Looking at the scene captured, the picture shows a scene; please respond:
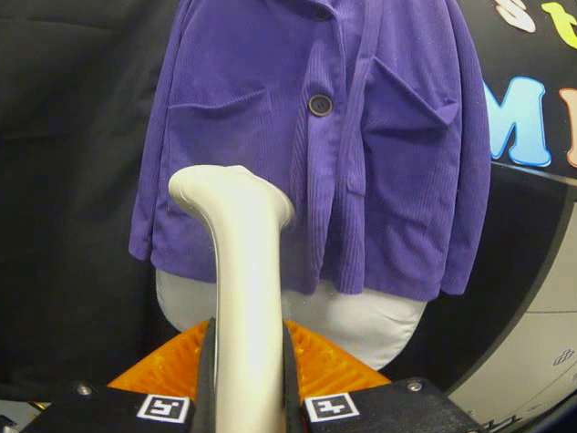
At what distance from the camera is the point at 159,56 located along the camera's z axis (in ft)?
2.60

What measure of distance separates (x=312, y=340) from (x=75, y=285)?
0.87m

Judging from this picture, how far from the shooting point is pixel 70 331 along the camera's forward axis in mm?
687

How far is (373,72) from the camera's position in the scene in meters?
0.23

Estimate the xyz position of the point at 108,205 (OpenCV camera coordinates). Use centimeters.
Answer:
(-52.0, -2.8, 75.4)

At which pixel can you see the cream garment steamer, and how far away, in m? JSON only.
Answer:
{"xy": [246, 292], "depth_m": 0.123}

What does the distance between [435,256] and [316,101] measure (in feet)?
0.62

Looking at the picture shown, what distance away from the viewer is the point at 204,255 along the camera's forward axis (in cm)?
29.2

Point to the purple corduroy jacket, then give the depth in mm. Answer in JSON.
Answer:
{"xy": [316, 119], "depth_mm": 244}

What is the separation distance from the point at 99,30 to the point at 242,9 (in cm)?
66.5

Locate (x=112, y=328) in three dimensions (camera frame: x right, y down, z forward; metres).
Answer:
(-0.579, 0.459, 0.828)

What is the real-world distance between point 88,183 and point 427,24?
2.794ft

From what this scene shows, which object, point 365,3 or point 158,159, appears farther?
point 158,159

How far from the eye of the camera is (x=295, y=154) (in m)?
0.26

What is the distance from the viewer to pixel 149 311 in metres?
0.95

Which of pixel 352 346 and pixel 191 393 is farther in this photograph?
pixel 352 346

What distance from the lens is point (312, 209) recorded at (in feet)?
0.76

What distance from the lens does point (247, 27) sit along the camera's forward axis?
26.4 centimetres

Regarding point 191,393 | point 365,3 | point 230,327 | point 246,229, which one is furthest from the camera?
point 365,3
